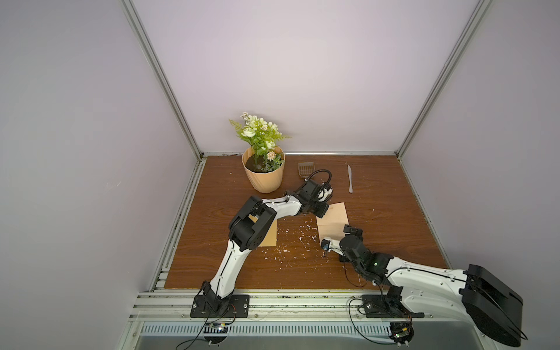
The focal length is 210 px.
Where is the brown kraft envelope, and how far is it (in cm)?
(271, 237), 91.0 cm
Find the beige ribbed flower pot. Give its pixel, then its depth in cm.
(262, 181), 97.0 cm
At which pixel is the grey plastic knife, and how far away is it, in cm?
(350, 187), 108.1 cm
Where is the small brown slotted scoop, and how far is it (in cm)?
(306, 169), 115.9 cm
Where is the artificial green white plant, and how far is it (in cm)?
(262, 138), 88.1 cm
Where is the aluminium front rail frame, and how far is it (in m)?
(265, 306), 0.766 m
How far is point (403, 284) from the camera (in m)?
0.564
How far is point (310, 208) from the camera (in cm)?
81.8
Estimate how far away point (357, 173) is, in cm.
114.2
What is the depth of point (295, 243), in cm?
89.9
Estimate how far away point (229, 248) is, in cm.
60.5
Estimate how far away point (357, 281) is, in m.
0.805
